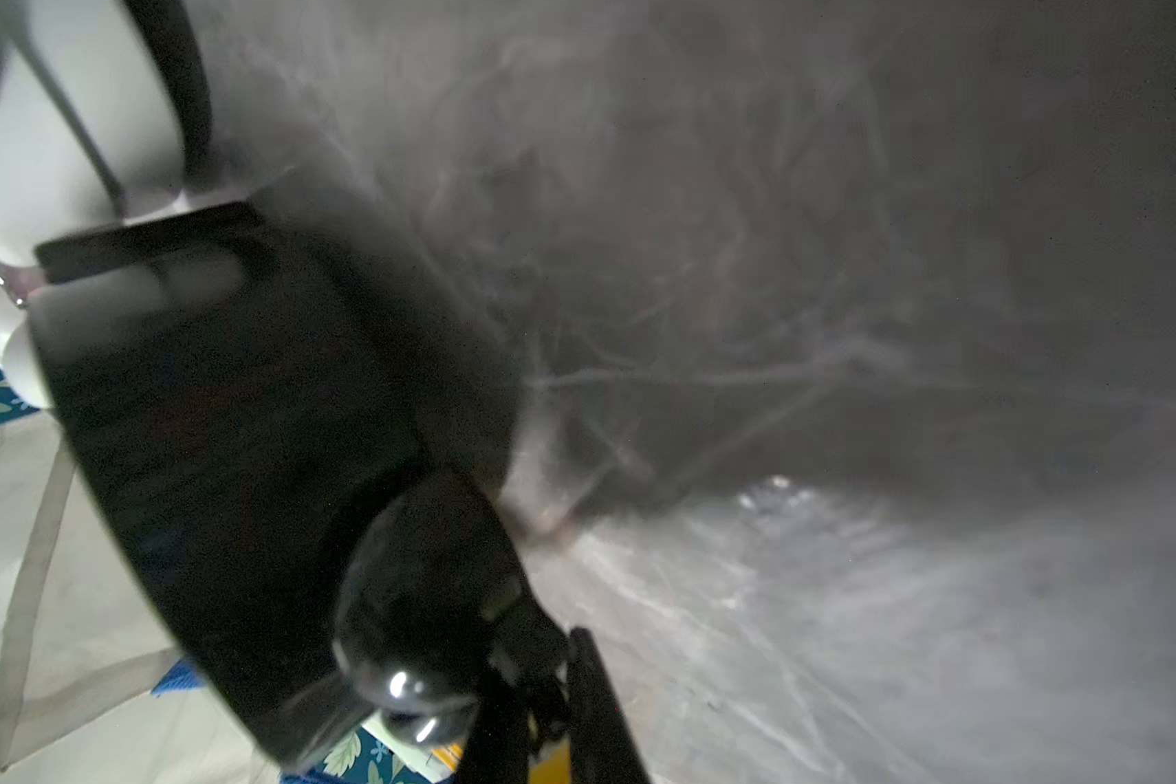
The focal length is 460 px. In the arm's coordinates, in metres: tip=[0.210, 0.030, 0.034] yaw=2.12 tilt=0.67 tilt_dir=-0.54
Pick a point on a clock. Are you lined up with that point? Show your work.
Clock: pixel (255, 432)
Going straight down, the gripper lands at: (605, 546)
Error right in the image ≈ -0.052 m
Error up in the image ≈ 0.042 m
Image right, in the arm's axes = (cos(yaw), sin(yaw)) = (cos(2.12), sin(2.12)) = (-0.522, 0.853)
Image up, in the arm's axes = (-sin(yaw), cos(yaw)) = (-0.853, -0.522)
Move = error right * image right + error up * image up = -0.052 * (-0.522, 0.853) + 0.042 * (-0.853, -0.522) = (-0.009, -0.066) m
Goal = tip + move = (0.210, 0.030) + (-0.009, -0.066) = (0.201, -0.036) m
Distance to move = sqrt((-0.009)^2 + (-0.066)^2) = 0.067 m
Lined up (within 0.02 m)? 0.067 >= 0.02, so no
